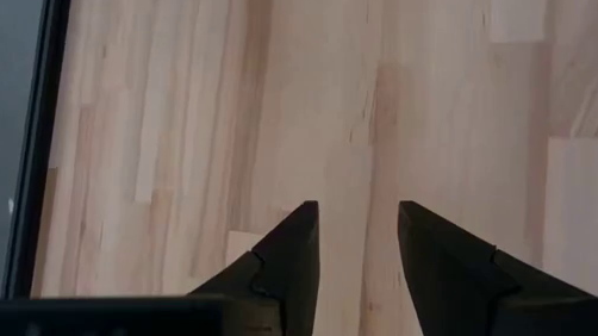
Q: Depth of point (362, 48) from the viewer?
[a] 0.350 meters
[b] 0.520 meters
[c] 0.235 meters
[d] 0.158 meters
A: [a]
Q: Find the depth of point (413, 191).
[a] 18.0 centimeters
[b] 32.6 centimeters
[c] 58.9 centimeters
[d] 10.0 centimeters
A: [b]
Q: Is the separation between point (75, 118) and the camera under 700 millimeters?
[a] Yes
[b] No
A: [a]
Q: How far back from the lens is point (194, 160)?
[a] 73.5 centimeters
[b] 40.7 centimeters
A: [b]
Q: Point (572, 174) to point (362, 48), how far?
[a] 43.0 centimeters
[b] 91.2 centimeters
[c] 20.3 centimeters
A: [c]
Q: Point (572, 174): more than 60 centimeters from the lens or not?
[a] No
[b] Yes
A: [a]
